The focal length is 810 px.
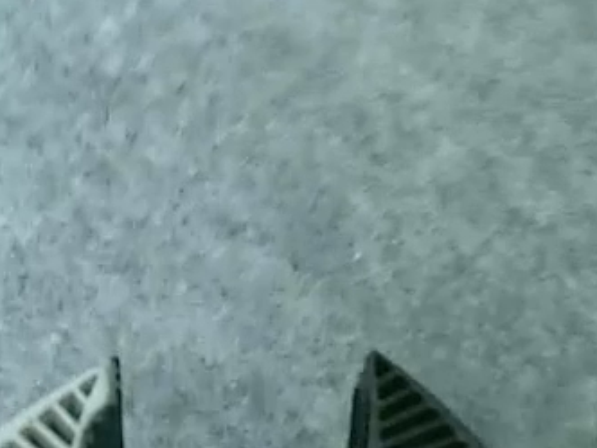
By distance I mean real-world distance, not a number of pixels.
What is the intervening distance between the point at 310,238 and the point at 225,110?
0.124 feet

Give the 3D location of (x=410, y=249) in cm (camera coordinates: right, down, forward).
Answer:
(2.7, 0.6, 20.0)

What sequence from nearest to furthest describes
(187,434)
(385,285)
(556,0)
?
(187,434)
(385,285)
(556,0)

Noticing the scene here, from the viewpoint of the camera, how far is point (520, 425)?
0.192m

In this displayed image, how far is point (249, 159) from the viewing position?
0.647 feet

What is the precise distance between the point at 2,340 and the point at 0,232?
0.024 meters

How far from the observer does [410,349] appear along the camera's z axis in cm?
19.2

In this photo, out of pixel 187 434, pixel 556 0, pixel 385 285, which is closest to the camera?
pixel 187 434

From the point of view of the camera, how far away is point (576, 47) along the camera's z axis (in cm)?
23.3

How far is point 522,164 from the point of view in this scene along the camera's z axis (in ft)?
0.708

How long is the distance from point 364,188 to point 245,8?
5.6 cm

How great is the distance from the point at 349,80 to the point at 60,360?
101 mm

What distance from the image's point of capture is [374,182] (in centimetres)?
20.3

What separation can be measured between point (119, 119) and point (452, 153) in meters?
0.084

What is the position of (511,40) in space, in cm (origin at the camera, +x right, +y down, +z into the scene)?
(5.7, -4.9, 22.8)

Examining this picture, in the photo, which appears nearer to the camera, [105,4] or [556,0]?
[105,4]

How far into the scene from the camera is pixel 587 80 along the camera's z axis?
0.754 ft

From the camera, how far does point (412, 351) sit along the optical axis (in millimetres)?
192

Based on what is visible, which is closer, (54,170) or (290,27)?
(54,170)

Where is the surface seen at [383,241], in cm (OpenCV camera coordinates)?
(2.0, 0.4, 19.9)

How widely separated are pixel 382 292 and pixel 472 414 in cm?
3.5

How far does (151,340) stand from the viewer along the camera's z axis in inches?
6.97
